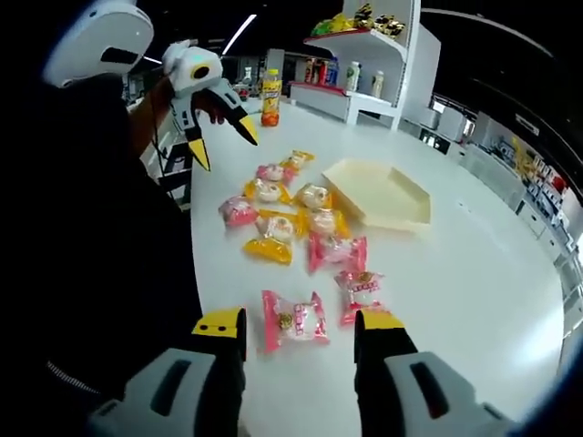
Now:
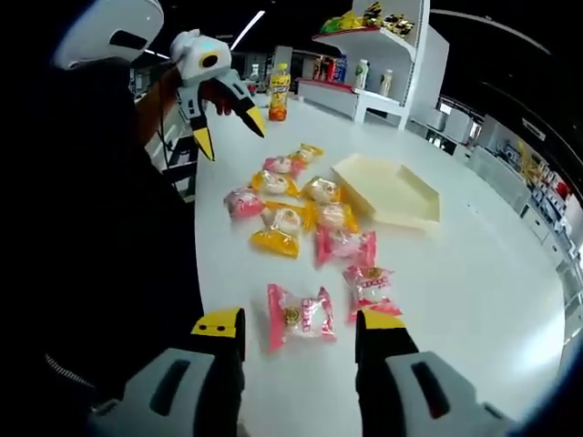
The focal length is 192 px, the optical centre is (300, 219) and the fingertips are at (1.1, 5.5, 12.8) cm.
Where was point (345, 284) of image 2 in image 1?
[338, 288]
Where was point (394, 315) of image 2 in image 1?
[390, 316]
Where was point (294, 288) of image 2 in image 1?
[288, 293]
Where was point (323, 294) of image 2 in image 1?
[315, 299]
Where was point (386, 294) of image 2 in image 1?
[377, 298]
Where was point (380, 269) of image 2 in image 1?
[370, 273]
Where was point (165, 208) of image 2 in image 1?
[161, 212]
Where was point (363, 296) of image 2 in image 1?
[355, 300]
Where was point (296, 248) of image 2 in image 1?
[289, 255]
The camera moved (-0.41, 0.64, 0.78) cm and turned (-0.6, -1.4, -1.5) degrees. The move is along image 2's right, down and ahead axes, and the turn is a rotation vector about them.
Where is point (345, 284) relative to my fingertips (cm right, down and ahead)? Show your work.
Same point in image 1: (338, 288)
Lens distortion: small
Corrected for the turn = (338, 288) rotated by (0.6, 1.4, 1.5) degrees = (341, 287)
Disparity in x = 341 - 345 = -4 px, too small to triangulate
Estimated depth: about 18.4 cm
Right of the camera: about 4.6 cm
Down from the camera: about 6.6 cm
From the fingertips = (right, down, depth) - fingertips = (4.6, 6.6, 18.4) - (1.1, 5.5, 12.8) = (3.5, 1.1, 5.6) cm
Between the fingers? no
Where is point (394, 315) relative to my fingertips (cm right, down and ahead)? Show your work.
Same point in image 1: (390, 316)
Lens distortion: too large to triangulate
Estimated depth: about 14.4 cm
Right of the camera: about 8.6 cm
Down from the camera: about 8.8 cm
From the fingertips = (right, down, depth) - fingertips = (8.6, 8.8, 14.4) - (1.1, 5.5, 12.8) = (7.5, 3.3, 1.6) cm
Between the fingers? no
